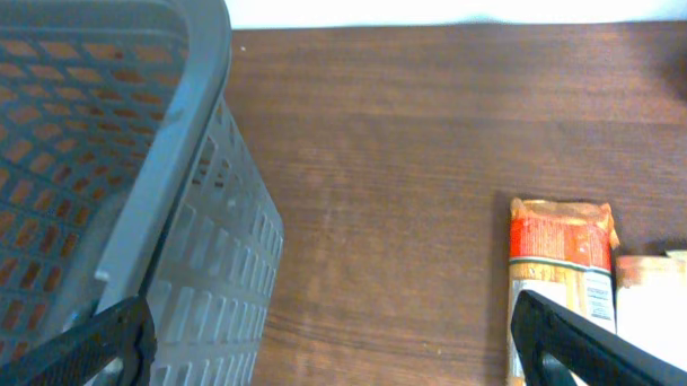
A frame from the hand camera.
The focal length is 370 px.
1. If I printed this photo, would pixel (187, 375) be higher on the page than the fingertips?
no
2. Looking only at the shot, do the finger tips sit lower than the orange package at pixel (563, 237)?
yes
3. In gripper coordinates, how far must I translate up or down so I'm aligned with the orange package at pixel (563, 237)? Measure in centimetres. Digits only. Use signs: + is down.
12.0
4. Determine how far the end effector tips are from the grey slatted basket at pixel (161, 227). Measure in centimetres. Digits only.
7.1
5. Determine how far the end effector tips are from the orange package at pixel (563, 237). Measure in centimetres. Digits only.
32.1
